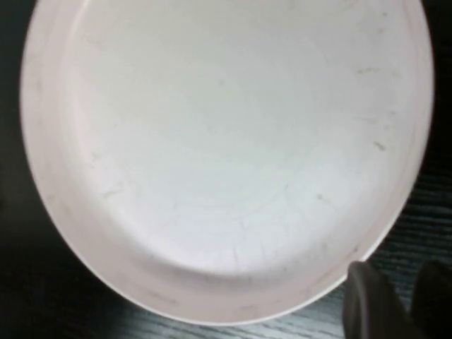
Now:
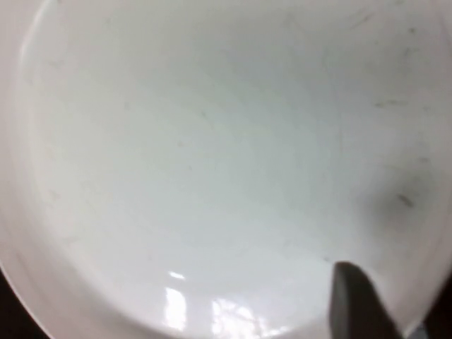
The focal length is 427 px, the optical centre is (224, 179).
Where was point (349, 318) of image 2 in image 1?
on the gripper
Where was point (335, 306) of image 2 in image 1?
on the gripper
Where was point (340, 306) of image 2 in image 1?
on the gripper
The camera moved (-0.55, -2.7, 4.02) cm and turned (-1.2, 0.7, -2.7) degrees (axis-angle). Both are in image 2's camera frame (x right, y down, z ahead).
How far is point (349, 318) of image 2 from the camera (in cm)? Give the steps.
Same point in image 1: it moves with the camera, so can't triangulate
Depth by eye ≈ 8.8 cm
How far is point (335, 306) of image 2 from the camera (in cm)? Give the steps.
Same point in image 1: it moves with the camera, so can't triangulate
Depth by eye ≈ 10.8 cm
